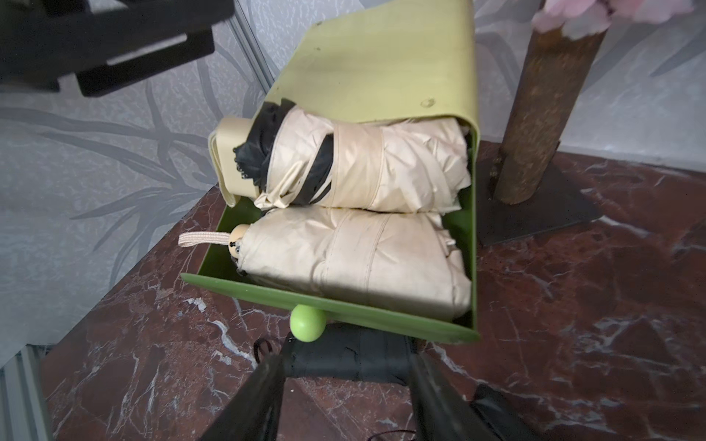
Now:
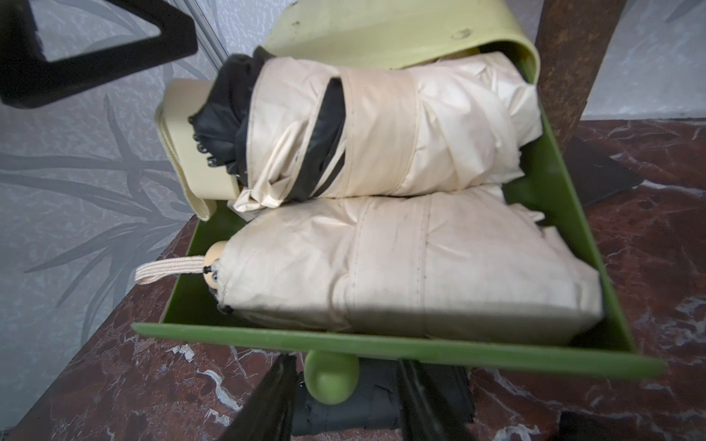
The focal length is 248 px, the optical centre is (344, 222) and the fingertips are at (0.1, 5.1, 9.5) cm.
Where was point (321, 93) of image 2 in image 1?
[319, 144]
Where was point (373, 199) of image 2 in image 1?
[351, 211]
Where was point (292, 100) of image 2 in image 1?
[300, 146]
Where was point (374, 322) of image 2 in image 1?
[338, 294]
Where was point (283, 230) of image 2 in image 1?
[286, 225]
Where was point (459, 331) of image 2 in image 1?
[387, 306]
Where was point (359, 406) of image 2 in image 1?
[331, 360]
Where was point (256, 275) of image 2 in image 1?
[265, 253]
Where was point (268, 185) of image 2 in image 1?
[279, 196]
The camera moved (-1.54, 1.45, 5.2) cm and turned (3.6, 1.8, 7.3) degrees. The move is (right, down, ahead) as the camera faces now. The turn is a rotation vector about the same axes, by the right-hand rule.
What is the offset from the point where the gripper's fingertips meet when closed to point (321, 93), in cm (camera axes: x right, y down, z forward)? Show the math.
Same point in image 1: (319, 144)
Lens distortion: small
Without the rotation = (319, 144) rotated by (-3.6, -1.8, -7.3) degrees = (303, 165)
Parallax in y = 165 - 93 = 72 px
Pixels from centre = 165 - 222 = -57 px
Depth = (focal length × move down - pixels from centre × move ahead) / parallax = (248 × 1.45 - (-57) × 5.2) / 72 = (359.6 - (-296.4)) / 72 = 656 / 72 = 9.1 cm
Right of the camera ≈ -0.8 cm
Down from the camera ≈ -4.4 cm
From the fingertips = (right, down, depth) - fingertips = (-0.8, -4.4, 9.1) - (0.1, 5.1, 9.5) = (-0.9, -9.5, -0.4) cm
Would the fingertips close on that exact spot? no
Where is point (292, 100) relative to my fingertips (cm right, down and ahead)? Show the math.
Same point in image 1: (300, 146)
Lens distortion: small
Without the rotation = (300, 146) rotated by (-3.6, -1.8, -7.3) degrees = (284, 169)
Parallax in y = 169 - 100 = 69 px
Pixels from centre = 169 - 222 = -53 px
Depth = (focal length × move down - pixels from centre × move ahead) / parallax = (248 × 1.45 - (-53) × 5.2) / 69 = (359.6 - (-275.6)) / 69 = 635.2 / 69 = 9.2 cm
Right of the camera ≈ -1.9 cm
Down from the camera ≈ -4.2 cm
From the fingertips = (right, down, depth) - fingertips = (-1.9, -4.2, 9.2) - (0.1, 5.1, 9.5) = (-2.0, -9.3, -0.3) cm
Would the fingertips close on that exact spot? no
